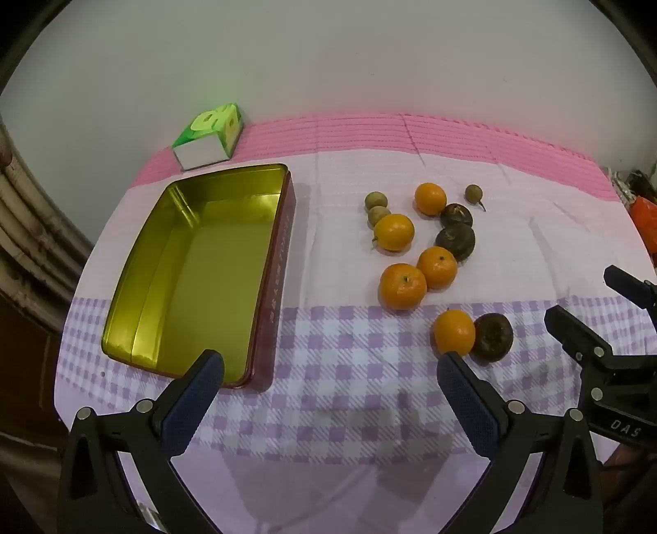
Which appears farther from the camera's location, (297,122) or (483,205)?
(297,122)

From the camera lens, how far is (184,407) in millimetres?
65

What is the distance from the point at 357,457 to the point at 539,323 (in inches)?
8.72

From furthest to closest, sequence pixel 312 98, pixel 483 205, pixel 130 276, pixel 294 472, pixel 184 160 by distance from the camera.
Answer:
pixel 312 98, pixel 184 160, pixel 483 205, pixel 130 276, pixel 294 472

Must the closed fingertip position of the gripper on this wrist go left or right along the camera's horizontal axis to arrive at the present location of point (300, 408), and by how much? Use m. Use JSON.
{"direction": "left", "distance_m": 0.023}

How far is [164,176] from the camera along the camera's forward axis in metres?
0.375

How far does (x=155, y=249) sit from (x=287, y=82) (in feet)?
1.186

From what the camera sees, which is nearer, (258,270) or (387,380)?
(387,380)

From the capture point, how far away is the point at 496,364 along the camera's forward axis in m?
0.182

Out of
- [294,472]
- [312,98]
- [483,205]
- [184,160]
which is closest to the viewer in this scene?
[294,472]

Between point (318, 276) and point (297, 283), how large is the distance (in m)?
0.021

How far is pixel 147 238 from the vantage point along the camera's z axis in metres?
0.238

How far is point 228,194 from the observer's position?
29.9 centimetres

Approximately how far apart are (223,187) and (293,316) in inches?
7.68

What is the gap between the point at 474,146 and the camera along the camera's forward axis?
0.350 meters

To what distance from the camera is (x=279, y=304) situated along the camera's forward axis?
0.229 m

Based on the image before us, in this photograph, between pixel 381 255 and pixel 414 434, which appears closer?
pixel 414 434

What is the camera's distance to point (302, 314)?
22.3cm

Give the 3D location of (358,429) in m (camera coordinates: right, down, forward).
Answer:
(0.023, 0.118, 0.171)

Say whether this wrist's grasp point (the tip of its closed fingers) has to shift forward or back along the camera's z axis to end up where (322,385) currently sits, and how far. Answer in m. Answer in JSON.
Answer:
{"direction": "forward", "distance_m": 0.060}

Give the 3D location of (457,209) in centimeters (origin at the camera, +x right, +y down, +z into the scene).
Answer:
(14.1, -7.5, 24.6)

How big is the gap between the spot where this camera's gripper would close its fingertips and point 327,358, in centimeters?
7.8

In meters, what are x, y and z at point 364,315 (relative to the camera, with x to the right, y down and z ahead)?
(0.030, 0.033, 0.217)

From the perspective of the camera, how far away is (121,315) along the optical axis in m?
0.193

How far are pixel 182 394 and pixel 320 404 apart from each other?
13.9cm

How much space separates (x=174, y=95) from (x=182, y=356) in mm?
492

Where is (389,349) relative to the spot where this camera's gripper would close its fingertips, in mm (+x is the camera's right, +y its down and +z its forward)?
(50, 25, 70)
